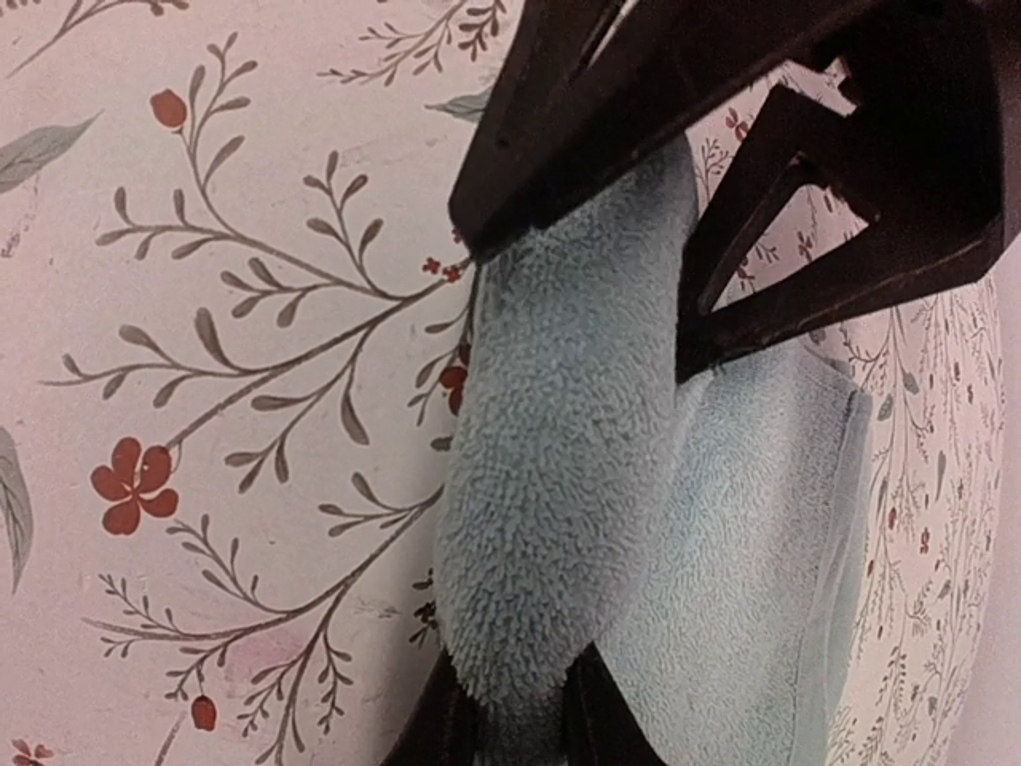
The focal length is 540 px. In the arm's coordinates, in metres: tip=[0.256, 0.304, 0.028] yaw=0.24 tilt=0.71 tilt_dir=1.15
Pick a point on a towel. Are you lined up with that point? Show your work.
Towel: pixel (579, 442)
Spot straight below the gripper: (519, 658)
Gap right in the image ≈ 0.002 m
Gap up in the image ≈ 0.042 m
Image right, in the arm's axes = (cos(yaw), sin(yaw)) = (cos(0.24), sin(0.24)) = (0.971, 0.238)
Image up, in the arm's axes = (-sin(yaw), cos(yaw)) = (-0.238, 0.971)
Move = gap right * image right + gap up * image up = 0.002 * (0.971, 0.238) + 0.042 * (-0.238, 0.971) = (-0.008, 0.041) m
Target = tip + move = (0.256, 0.304) + (-0.008, 0.041) = (0.248, 0.345) m
Length of the move = sqrt((-0.008)^2 + 0.041^2) = 0.042 m
Lined up (within 0.02 m)? 0.042 >= 0.02, so no
